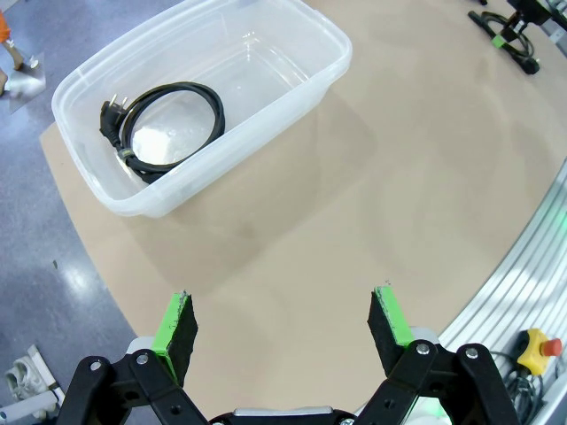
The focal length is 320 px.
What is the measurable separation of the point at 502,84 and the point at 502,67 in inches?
2.20

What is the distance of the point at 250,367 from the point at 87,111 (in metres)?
0.385

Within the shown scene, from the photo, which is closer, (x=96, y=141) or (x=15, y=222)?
(x=96, y=141)

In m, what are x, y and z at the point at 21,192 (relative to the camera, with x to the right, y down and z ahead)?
(-1.351, -0.130, 1.269)

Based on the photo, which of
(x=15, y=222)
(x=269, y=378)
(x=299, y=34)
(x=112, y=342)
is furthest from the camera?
(x=15, y=222)

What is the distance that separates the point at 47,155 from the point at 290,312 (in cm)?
42.9

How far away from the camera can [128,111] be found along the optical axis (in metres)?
0.384

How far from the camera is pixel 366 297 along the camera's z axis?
381 millimetres

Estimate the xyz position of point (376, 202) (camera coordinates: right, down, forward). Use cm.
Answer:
(12.4, -2.0, 41.2)

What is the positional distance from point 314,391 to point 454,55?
615 millimetres

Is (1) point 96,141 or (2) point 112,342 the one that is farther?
(2) point 112,342

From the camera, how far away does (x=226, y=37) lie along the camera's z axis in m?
0.428

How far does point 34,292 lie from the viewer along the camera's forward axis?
1157 mm

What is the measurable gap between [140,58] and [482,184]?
52.9 centimetres

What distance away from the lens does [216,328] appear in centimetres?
36.0

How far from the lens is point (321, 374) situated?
1.164 ft

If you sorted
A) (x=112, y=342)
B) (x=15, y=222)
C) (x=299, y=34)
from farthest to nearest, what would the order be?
(x=15, y=222) > (x=112, y=342) > (x=299, y=34)

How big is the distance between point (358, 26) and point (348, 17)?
0.027 metres

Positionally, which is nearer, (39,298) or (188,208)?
(188,208)

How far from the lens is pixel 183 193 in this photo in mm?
361

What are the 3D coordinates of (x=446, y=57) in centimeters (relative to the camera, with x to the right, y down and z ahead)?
(30.8, -30.1, 49.3)

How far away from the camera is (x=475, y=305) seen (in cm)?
53.6

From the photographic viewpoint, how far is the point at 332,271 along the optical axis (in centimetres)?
38.6
